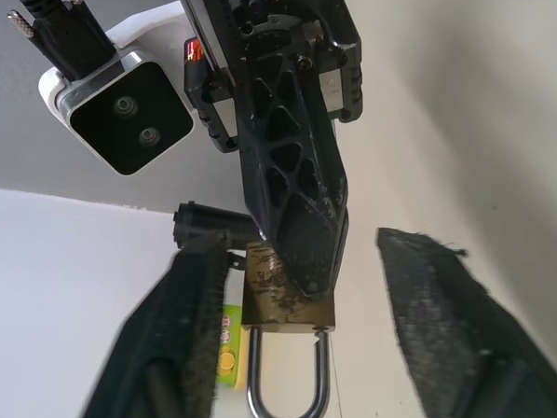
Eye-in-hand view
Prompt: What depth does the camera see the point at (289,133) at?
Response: 11.4 centimetres

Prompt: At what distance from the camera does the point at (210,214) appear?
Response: 67.0 centimetres

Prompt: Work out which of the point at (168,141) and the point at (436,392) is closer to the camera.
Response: the point at (436,392)

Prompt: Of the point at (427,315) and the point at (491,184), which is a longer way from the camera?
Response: the point at (491,184)

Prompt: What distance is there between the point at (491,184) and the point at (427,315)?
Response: 16.3 centimetres

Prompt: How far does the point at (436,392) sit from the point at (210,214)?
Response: 61.8 centimetres

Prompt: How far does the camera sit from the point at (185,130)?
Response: 15.9 centimetres

